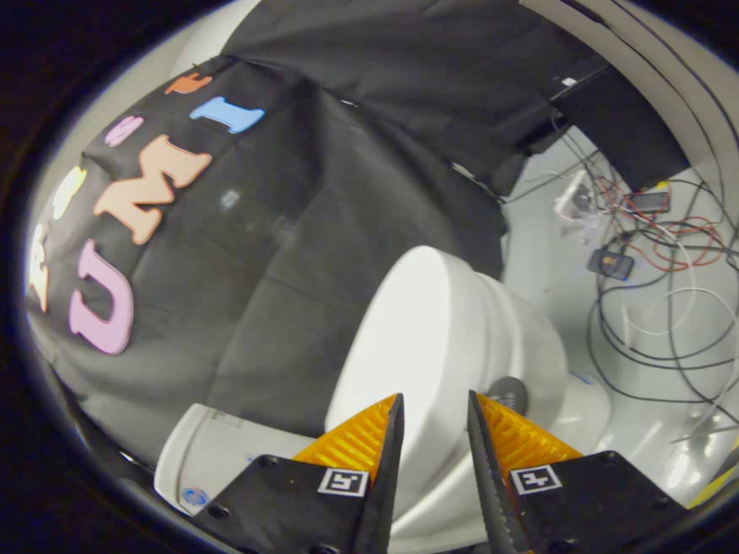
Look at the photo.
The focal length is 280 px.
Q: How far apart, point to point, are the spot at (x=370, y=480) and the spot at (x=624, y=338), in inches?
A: 21.2 inches.
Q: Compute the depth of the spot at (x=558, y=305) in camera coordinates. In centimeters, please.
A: 55.9 centimeters.
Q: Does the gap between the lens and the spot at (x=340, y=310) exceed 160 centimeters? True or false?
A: False.
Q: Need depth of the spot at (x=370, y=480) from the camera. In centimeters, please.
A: 6.2 centimeters.
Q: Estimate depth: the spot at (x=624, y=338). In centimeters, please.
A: 33.5 centimeters.
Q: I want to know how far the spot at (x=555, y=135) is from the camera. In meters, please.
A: 0.780 meters.
